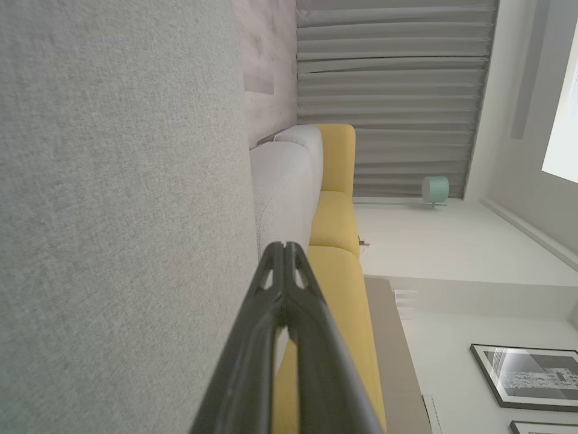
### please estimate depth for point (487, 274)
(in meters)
1.994

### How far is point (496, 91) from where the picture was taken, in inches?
121.0

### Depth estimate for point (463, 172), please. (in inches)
137.4

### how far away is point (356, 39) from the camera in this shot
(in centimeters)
316.8

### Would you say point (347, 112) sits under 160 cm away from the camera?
nope

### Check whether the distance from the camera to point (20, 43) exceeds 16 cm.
nope

